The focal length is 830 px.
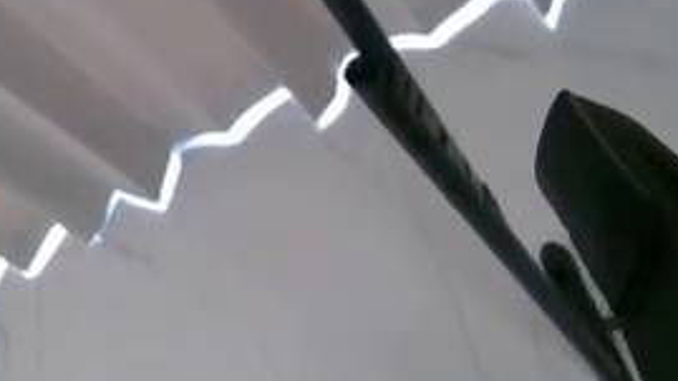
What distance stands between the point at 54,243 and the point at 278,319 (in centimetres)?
55.5

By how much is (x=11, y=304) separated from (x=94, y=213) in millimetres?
288

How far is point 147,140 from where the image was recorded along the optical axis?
1.480m

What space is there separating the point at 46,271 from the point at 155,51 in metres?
0.587

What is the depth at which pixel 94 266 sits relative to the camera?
1564mm

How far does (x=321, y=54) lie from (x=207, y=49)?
0.199 m

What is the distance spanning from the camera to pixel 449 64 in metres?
1.427

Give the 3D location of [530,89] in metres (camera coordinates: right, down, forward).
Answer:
(0.289, -0.160, 1.349)

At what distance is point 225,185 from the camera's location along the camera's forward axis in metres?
1.508

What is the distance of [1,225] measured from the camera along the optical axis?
1.510 meters

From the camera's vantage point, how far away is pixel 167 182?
155.7 centimetres

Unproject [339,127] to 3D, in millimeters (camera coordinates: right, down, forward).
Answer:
(-6, -112, 1463)

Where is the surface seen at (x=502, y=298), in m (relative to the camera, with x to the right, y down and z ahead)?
(0.215, 0.147, 1.195)

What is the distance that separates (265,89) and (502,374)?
619mm

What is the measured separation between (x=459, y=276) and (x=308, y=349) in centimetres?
25.3

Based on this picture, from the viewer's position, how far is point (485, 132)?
1347 millimetres

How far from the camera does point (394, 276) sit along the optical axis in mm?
1280

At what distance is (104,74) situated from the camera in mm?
1323
